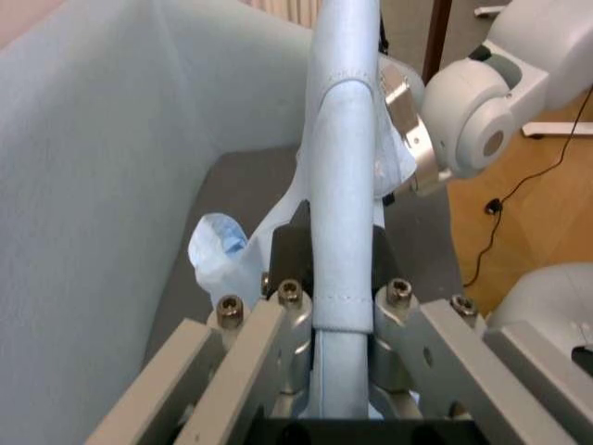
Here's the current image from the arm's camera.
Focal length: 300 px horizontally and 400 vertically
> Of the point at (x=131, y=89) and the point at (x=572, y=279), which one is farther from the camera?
the point at (x=572, y=279)
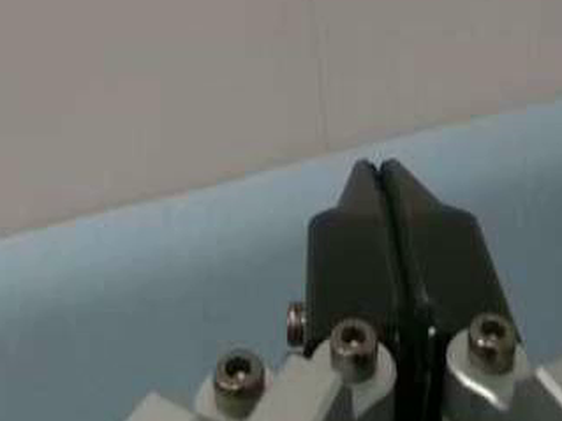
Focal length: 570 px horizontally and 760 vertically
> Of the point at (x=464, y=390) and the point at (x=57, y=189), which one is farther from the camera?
the point at (x=57, y=189)
